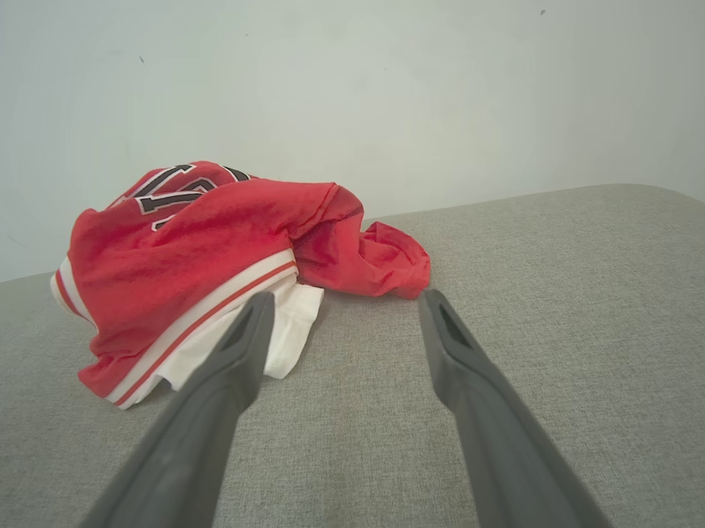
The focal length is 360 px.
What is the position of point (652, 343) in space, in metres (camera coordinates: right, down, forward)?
(0.182, 0.048, 0.206)

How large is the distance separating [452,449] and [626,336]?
5.35 inches

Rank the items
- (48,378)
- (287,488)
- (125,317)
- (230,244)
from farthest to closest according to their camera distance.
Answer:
(48,378), (230,244), (125,317), (287,488)

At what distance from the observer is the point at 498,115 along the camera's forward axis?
564 millimetres

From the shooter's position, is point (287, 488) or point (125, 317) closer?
point (287, 488)

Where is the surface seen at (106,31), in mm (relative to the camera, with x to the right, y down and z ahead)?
(-360, -340, 543)

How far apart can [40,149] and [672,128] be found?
1040 millimetres

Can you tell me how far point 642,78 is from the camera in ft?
1.72

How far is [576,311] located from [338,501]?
0.20 metres

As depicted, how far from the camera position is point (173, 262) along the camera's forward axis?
0.23 m

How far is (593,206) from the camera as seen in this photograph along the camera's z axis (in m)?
0.39

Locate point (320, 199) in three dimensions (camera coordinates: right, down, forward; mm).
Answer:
(-24, -49, 281)

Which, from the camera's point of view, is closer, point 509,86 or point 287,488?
point 287,488

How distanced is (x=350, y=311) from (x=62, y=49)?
24.81 inches

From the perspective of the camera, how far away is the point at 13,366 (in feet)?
0.98

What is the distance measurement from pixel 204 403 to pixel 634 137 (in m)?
0.72

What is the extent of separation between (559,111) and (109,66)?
68.9 centimetres

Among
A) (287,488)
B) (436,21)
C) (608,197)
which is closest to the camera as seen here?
(287,488)

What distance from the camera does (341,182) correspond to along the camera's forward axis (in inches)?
24.60

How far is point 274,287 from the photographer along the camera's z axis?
25.5cm

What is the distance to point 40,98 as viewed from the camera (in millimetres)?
590

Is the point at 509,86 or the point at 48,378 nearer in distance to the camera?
the point at 48,378

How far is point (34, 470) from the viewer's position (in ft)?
0.68
